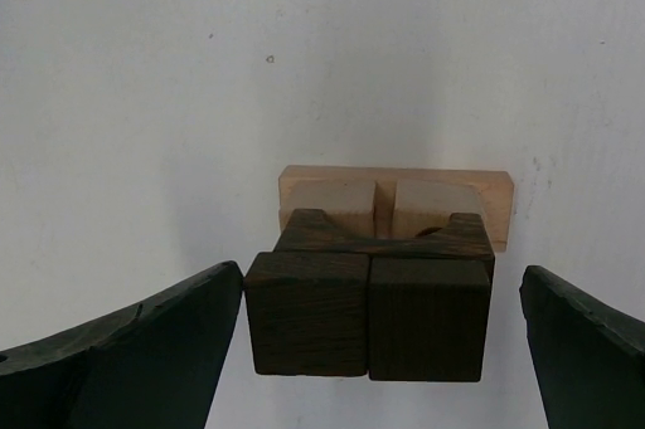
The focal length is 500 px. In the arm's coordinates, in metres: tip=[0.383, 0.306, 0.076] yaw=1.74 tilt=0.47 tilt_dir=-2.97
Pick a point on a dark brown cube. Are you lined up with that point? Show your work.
Dark brown cube: pixel (306, 308)
Going straight down, the gripper lands at: (379, 273)
Error right in the image ≈ -0.016 m
Error up in the image ≈ 0.007 m (as if seen from straight overhead; perspective puts the point's pixel below the landing spot)
Image right, in the arm's axes = (cos(yaw), sin(yaw)) = (cos(1.74), sin(1.74)) = (-0.168, 0.986)
Image up, in the arm's axes = (-sin(yaw), cos(yaw)) = (-0.986, -0.168)
Move = error right × image right + error up × image up = -0.016 × (-0.168, 0.986) + 0.007 × (-0.986, -0.168) = (-0.004, -0.017) m
Target = tip + move = (0.383, 0.306) + (-0.004, -0.017) = (0.379, 0.289) m
Distance to move = √((-0.004)² + (-0.017)²) = 0.017 m
Lined up (within 0.02 m)? 0.017 < 0.02, so yes
